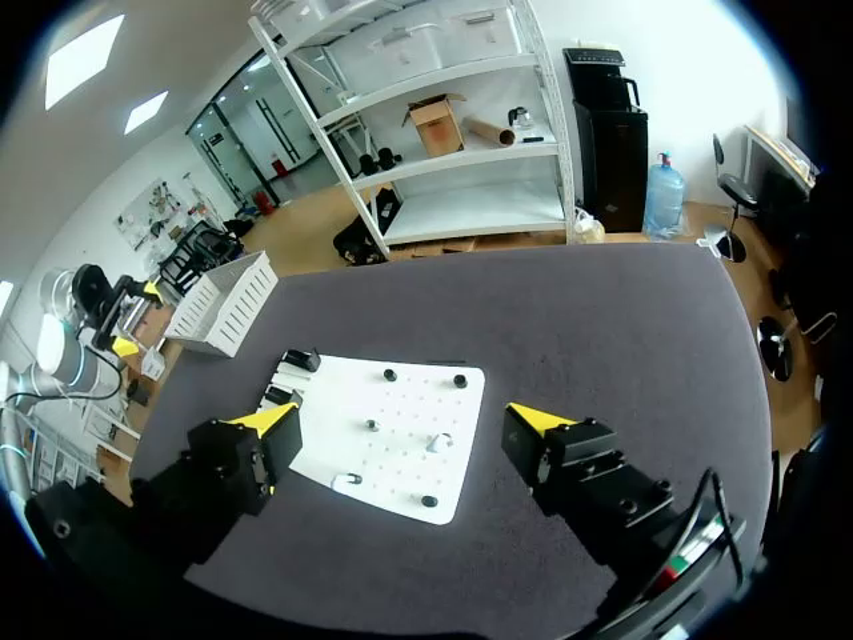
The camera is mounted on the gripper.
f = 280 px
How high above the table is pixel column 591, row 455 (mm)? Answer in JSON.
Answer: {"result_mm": 178}
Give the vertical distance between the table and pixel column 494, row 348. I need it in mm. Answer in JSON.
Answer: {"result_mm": 0}
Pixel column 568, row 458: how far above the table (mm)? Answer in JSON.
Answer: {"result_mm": 182}
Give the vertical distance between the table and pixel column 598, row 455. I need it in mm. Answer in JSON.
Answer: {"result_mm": 177}
